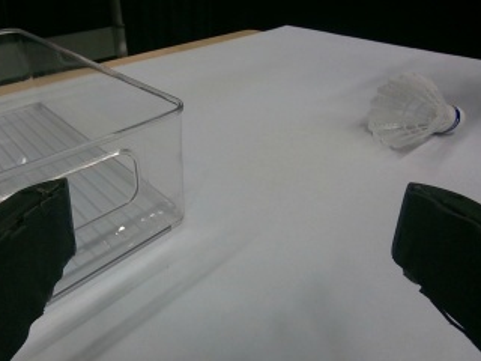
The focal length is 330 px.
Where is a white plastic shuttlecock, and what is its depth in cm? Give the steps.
Position in the image: (394, 122)
Edge pixels: (400, 76), (423, 140)
Size in the image = sqrt((423 - 400)^2 + (140 - 76)^2) = 68 px
Actual size: about 5.9 cm
Distance = focal length * actual size / size in the image = 330 * 5.9 / 68 = 28.6 cm
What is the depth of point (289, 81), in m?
0.412
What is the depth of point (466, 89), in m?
0.397
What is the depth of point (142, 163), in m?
0.164
